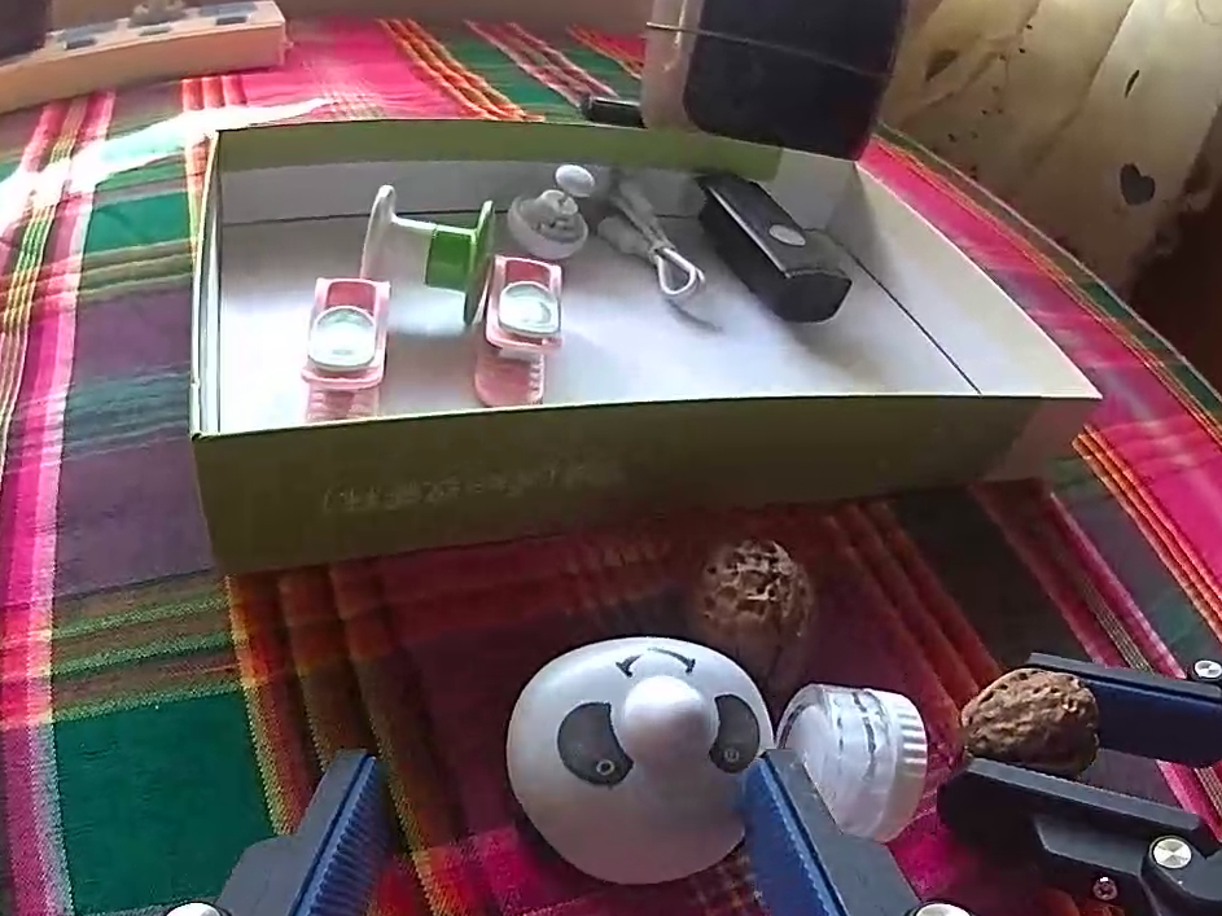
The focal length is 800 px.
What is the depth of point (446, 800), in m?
0.13
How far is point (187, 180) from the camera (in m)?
0.24
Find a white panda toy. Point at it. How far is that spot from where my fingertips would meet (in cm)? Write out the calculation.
Where the fingertips would meet: pixel (562, 772), depth ≈ 13.1 cm
White panda toy: pixel (631, 739), depth ≈ 11.4 cm
Ahead = object depth − fingertip depth = 11.4 − 13.1 = -1.7 cm
Right of the fingertips ≈ 1.0 cm
Down from the fingertips ≈ -0.9 cm
Straight-line distance = √(ahead² + right² + down²) = √((-1.7)² + 1.0² + (-0.9)²) = 2.2 cm
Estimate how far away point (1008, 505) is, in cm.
21.1
